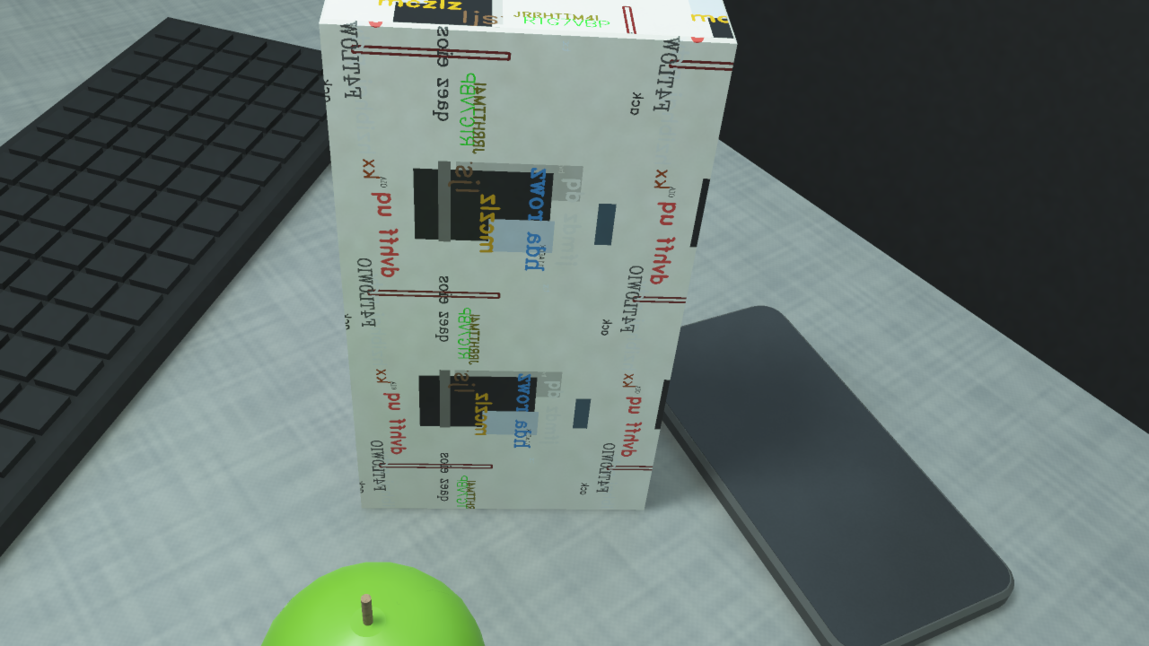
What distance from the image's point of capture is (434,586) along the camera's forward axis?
0.924ft

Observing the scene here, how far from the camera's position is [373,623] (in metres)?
0.26

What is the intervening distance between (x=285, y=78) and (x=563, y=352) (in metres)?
0.28

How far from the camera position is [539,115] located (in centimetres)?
25.8

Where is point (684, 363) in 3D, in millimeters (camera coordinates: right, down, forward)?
(42, 16, 410)

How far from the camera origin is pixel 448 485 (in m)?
0.35

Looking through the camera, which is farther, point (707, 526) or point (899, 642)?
point (707, 526)

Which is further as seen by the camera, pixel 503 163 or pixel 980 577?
pixel 980 577

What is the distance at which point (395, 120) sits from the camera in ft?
0.84

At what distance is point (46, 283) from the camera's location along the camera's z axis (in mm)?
402

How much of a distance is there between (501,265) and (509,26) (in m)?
0.07

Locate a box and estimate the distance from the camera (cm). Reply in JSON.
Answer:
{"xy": [517, 238], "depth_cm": 28.3}

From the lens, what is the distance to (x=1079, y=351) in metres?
0.78

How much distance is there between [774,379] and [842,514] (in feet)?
0.21

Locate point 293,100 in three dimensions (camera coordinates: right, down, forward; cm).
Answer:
(-13.4, -10.7, 51.1)

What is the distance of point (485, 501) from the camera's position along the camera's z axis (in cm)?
35.8

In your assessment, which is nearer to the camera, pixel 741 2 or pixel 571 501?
pixel 571 501

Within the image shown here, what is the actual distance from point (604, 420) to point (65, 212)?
0.821ft
